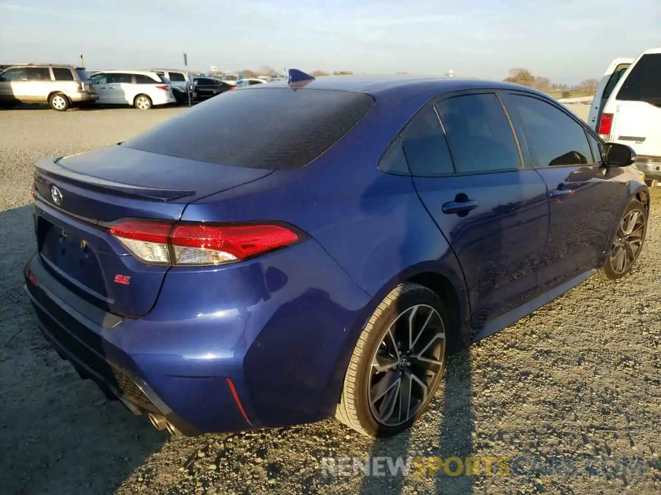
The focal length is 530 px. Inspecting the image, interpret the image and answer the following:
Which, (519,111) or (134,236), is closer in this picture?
(134,236)

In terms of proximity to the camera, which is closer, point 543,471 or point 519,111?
point 543,471

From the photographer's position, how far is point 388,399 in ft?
8.10

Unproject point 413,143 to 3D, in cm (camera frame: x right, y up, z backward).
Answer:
(39, 49, -249)

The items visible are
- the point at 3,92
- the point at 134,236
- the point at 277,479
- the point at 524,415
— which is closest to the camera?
the point at 134,236

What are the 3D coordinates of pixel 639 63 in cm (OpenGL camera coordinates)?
(403, 240, -688)

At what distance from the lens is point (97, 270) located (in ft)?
6.74

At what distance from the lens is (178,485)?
2.22 m

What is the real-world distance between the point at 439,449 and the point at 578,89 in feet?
154

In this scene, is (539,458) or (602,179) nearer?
(539,458)

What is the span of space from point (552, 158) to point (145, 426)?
284 centimetres

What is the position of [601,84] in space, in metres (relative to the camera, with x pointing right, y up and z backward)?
(4.18, 2.51, -8.15)

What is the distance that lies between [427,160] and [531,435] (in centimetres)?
143

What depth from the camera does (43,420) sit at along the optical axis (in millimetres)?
2600

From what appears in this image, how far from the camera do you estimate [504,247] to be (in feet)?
9.48

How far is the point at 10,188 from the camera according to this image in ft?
24.7

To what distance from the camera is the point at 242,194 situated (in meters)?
1.92

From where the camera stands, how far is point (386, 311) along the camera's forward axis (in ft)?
7.43

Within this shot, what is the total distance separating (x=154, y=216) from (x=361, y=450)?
1.43m

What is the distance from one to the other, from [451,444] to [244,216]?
150cm

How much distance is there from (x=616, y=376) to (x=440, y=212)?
159cm

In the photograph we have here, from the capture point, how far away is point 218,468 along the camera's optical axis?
232 cm

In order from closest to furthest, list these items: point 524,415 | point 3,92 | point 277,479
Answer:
1. point 277,479
2. point 524,415
3. point 3,92
